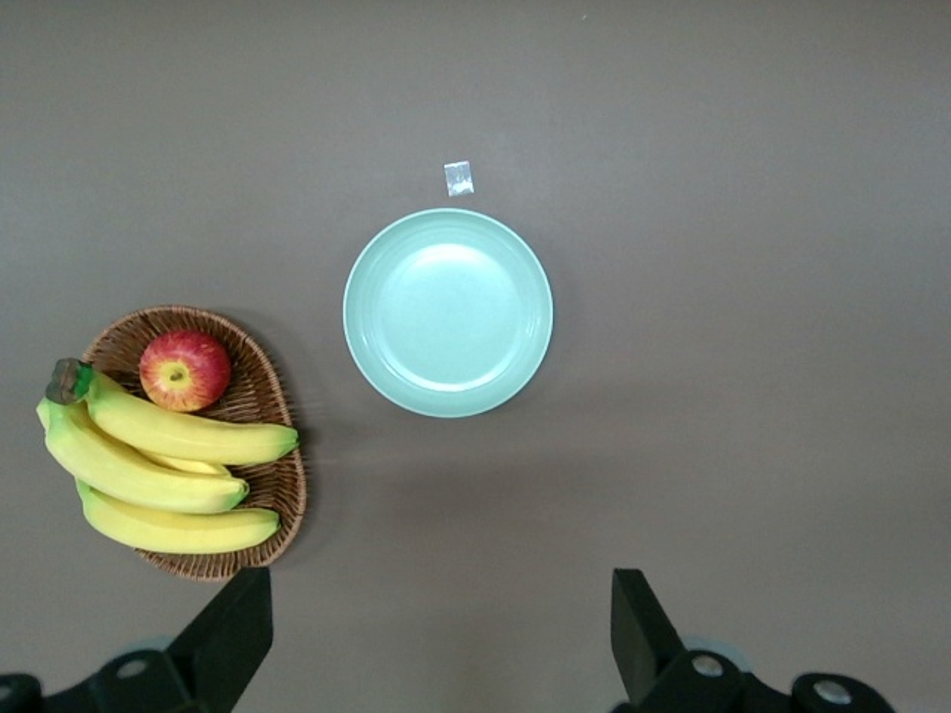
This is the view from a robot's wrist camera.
Question: how wide is the plate located at column 448, row 296, more than 40 centimetres?
Answer: No

Question: Tell me how far into the scene the plate located at column 448, row 296 sits, measured from the camera. Give it in centimetres.
Answer: 56

